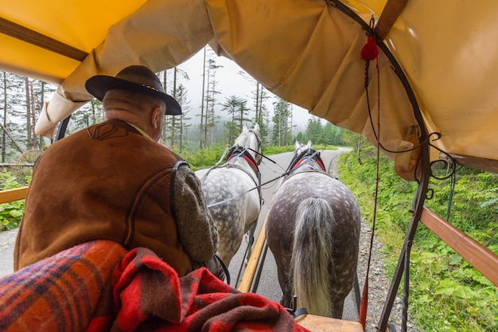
I need to know which is nearer the camera, the white horse near column 235, row 193 or the black wide-brim hat near column 133, row 83. Reply in plain English.
The black wide-brim hat is nearer the lens.
Tell me how far it is between the white horse near column 235, row 193 and the dappled gray horse near column 313, row 236. In metres, please. Roughly is fine. Reply in plain English.
Around 0.7 m.
closest to cam between the dappled gray horse near column 313, row 236 and the man in hat near column 119, row 183? Reply in plain English.
The nearer one is the man in hat.
distance from camera to point column 131, row 153, in metres? Roughly is fine. Reply in plain English.
It's 1.0 m away.
Estimate depth: point column 10, row 3. In metres, please. Roughly is fine. Reply in plain English.
1.3 m from the camera.
Depth to point column 33, row 35, please. In metres, please. Roughly is fine. Reply in plain English.
That's 1.4 m.
Find the distance between point column 163, row 37 and the camera. In metres, please. Roughly is fine. Reply in plain English.
Looks like 1.4 m.
